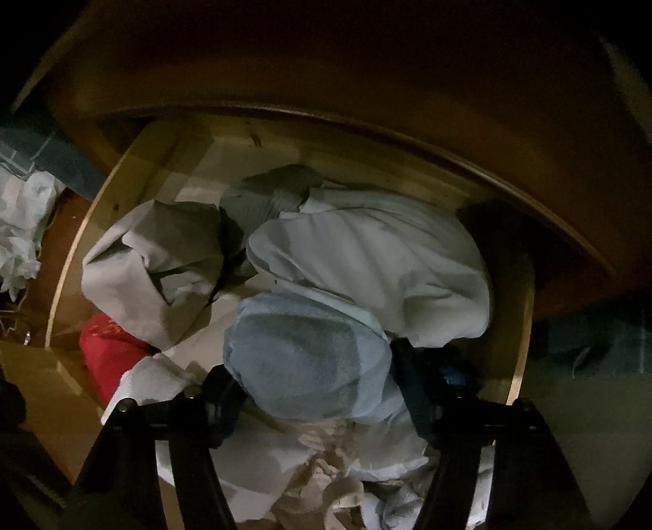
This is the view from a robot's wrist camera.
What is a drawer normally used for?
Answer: A drawer is normally used for storing things such as clothes inside a piece of furniture.
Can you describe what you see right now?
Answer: I see my two black gripper fingers around a bundle of cloth above an open wooden drawer filled with crumpled fabric items, mostly white, grey and beige with a bit of red.
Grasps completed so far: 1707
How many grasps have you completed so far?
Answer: I have completed 1707 grasps so far.
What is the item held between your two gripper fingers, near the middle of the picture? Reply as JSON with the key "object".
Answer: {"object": "bundle of blue-grey fabric"}
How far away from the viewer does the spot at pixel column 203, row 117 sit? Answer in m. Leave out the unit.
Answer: 0.205
